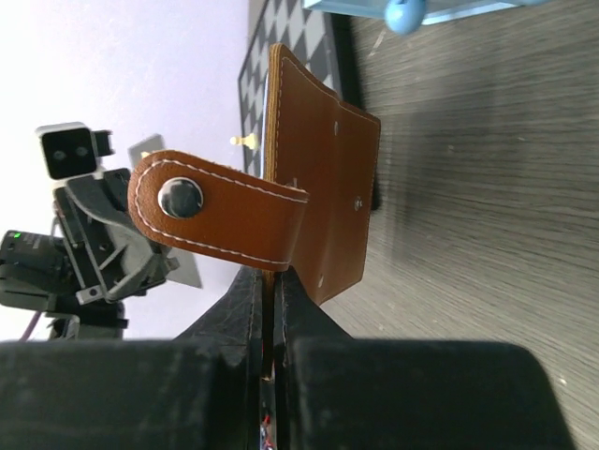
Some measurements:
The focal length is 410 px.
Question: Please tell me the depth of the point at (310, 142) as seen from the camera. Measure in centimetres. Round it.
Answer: 15cm from the camera.

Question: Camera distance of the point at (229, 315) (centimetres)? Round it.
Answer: Estimated at 9cm.

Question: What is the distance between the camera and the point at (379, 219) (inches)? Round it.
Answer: I'd say 12in.

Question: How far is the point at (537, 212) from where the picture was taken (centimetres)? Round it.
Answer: About 18cm.

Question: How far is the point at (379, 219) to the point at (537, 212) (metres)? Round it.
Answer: I'd say 0.13m.

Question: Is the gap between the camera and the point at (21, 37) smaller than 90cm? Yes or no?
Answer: Yes

